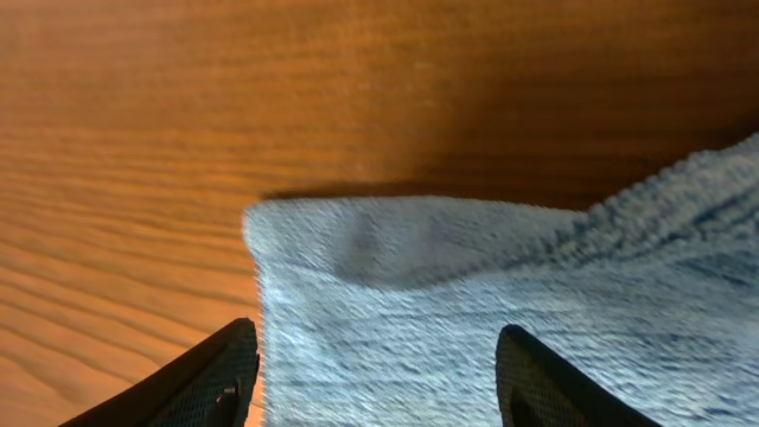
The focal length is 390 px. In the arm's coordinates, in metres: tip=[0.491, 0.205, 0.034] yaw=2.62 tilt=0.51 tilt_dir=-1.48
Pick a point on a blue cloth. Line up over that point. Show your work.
Blue cloth: at (401, 276)
Where the gripper would land: (411, 311)
Error right in the picture ~ -0.003 m
Error up in the picture ~ 0.012 m
Picture right, in the arm's axes = (cos(yaw), sin(yaw)) = (cos(2.62), sin(2.62)) = (-0.867, 0.498)
Picture up, in the arm's axes = (-sin(yaw), cos(yaw)) = (-0.498, -0.867)
Move = error right * picture right + error up * picture up = -0.003 * (-0.867, 0.498) + 0.012 * (-0.498, -0.867) = (-0.003, -0.012) m
Goal = tip + move = (0.491, 0.205) + (-0.003, -0.012) = (0.488, 0.193) m
Length of the move = sqrt((-0.003)**2 + (-0.012)**2) = 0.012 m
Lined up before the move (within 0.02 m)? 0.012 < 0.02, so yes
